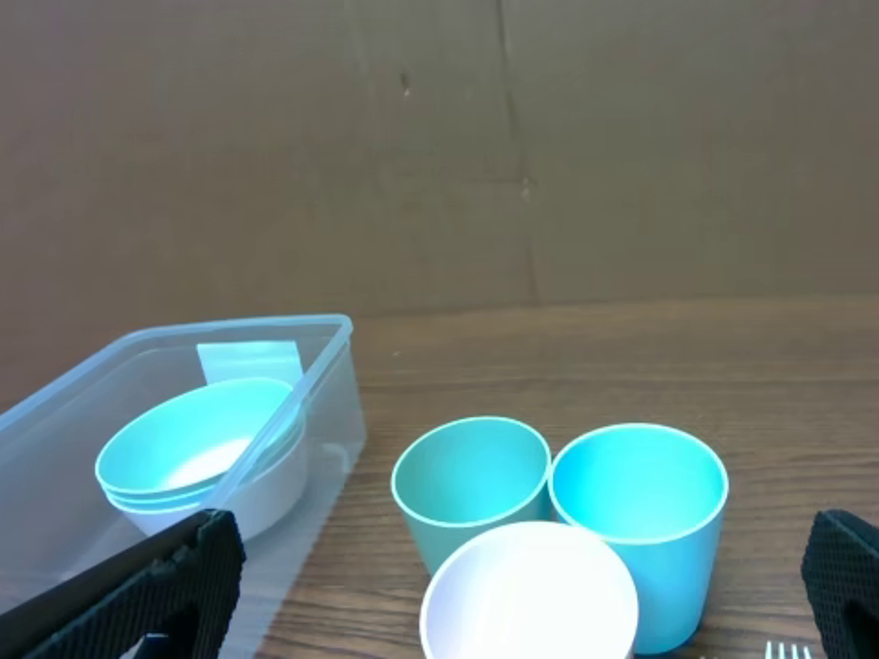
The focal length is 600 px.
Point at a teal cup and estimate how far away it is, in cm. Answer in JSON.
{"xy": [640, 476], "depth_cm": 29.5}
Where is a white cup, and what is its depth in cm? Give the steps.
Position in the image: (530, 594)
Edge pixels: (427, 590), (634, 590)
Span in the image = 634 - 427 = 207 px
Actual span ≈ 7.4 cm
Distance from the camera = focal length · actual span / span in the image = 600 · 7.4 / 207 = 21.4 cm
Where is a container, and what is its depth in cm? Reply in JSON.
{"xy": [30, 528], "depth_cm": 35.2}
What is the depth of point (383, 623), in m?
0.307
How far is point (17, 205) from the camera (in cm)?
68.4
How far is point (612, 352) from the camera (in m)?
0.534
